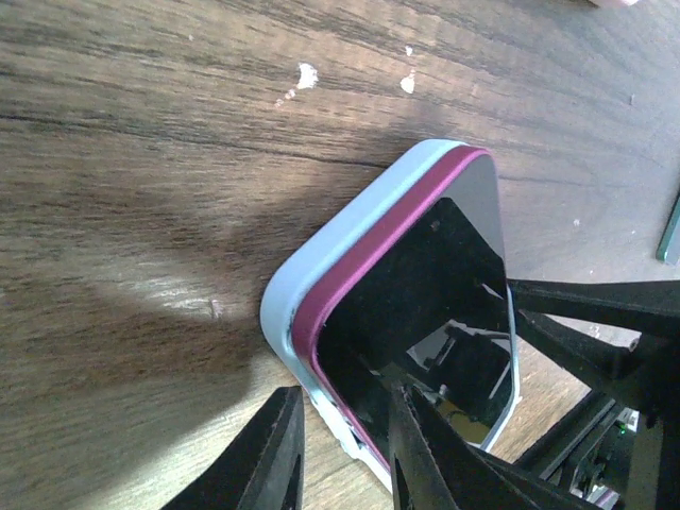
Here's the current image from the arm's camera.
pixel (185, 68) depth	0.071 metres.
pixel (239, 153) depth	0.082 metres.
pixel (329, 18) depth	0.088 metres.
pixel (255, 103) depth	0.082 metres.
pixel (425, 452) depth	0.065 metres.
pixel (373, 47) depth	0.098 metres.
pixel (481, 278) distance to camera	0.129 metres.
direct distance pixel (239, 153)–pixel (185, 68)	0.018 metres.
